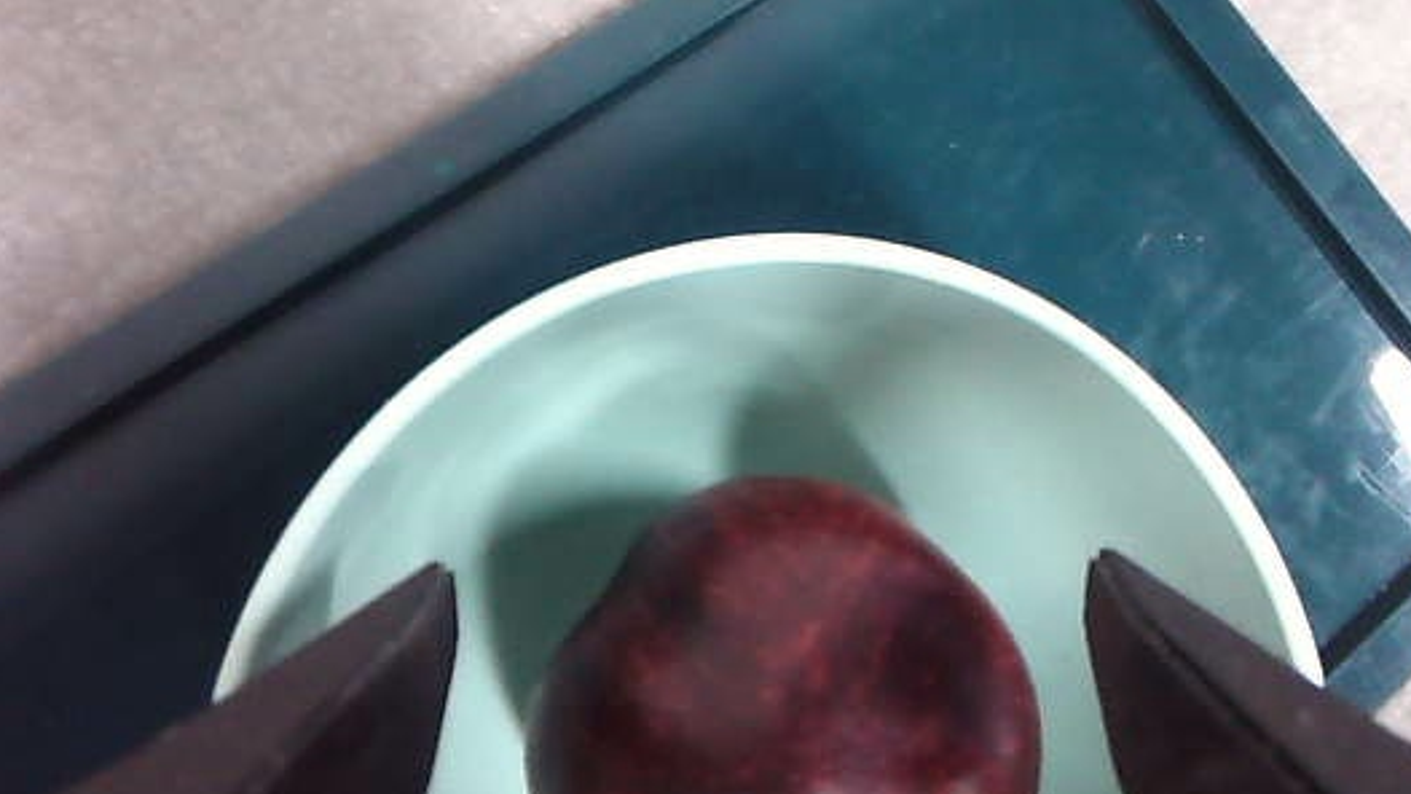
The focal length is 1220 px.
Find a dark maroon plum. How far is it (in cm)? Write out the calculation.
Location: (784, 714)
Opposite edges: (537, 709), (1039, 709)
Span in the image = 1039 - 537 = 502 px
True span ≈ 5.6 cm
Distance from the camera = focal length · true span / span in the image = 1220 · 5.6 / 502 = 13.6 cm
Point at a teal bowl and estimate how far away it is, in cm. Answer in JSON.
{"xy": [1039, 433], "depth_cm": 16.1}
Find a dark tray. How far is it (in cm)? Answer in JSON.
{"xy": [1106, 138], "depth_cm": 21.4}
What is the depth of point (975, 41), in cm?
21.3
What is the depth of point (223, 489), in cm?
17.6
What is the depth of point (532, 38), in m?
0.20
